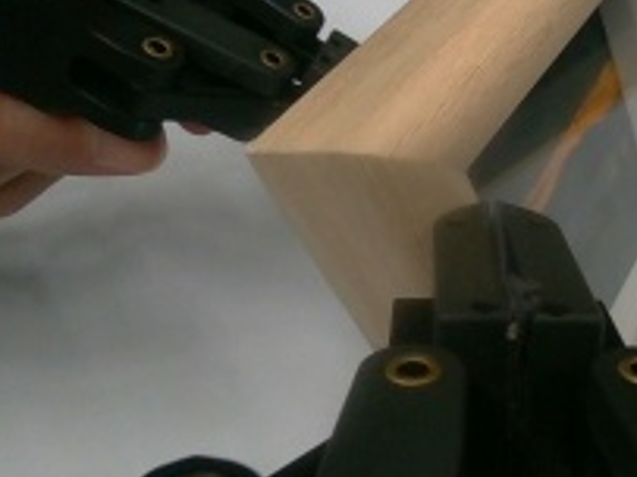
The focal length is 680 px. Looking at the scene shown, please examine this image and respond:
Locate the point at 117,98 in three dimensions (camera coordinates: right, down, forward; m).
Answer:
(-0.037, -0.026, 0.135)

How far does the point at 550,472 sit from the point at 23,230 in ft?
0.775

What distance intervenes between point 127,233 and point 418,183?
18.8 centimetres

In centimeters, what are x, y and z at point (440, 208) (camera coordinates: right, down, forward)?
(1.7, -0.4, 9.2)

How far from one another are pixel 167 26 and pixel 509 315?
0.299 feet

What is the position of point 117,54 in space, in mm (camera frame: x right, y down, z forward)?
(-34, -32, 126)

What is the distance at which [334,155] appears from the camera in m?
0.091

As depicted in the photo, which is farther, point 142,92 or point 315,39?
point 315,39

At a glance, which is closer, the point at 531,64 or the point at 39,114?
the point at 531,64

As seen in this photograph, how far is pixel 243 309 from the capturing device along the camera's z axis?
0.747ft

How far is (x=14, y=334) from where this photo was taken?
0.237m

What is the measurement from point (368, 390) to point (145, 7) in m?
0.094

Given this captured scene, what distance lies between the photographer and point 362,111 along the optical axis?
9.4cm

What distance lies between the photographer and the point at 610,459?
0.062m

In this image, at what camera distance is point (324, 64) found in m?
0.156

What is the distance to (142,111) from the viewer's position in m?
0.135

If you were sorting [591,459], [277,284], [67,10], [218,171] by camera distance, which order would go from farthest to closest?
[218,171]
[277,284]
[67,10]
[591,459]

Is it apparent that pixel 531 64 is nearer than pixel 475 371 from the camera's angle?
No

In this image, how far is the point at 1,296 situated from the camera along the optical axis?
0.249m

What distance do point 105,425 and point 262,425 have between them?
46 mm

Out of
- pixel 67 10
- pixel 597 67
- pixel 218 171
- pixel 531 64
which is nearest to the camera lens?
pixel 531 64

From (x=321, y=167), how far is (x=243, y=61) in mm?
51

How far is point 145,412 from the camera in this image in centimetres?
20.9
